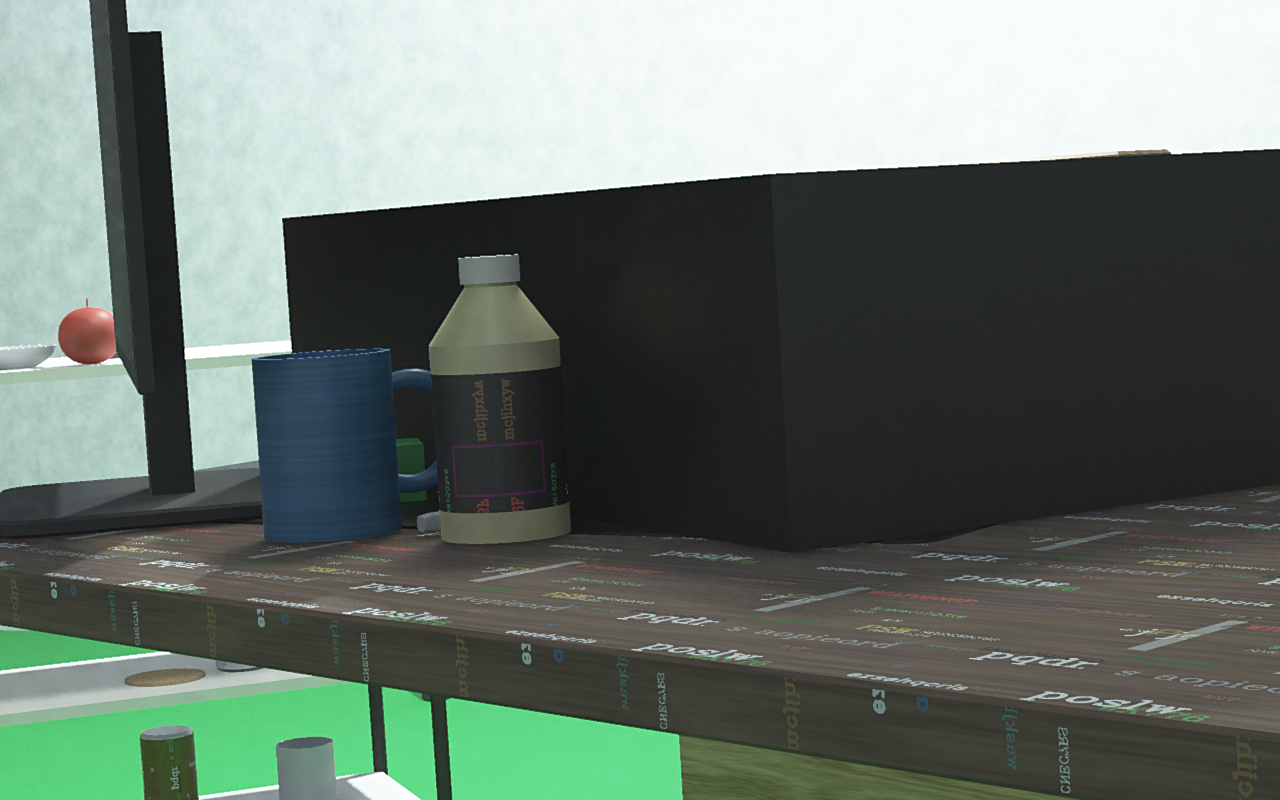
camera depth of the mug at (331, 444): 1.23 meters.
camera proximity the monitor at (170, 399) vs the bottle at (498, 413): The bottle.
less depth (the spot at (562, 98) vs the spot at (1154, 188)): The spot at (1154, 188).
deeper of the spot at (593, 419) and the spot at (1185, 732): The spot at (593, 419).
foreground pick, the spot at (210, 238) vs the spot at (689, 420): The spot at (689, 420).
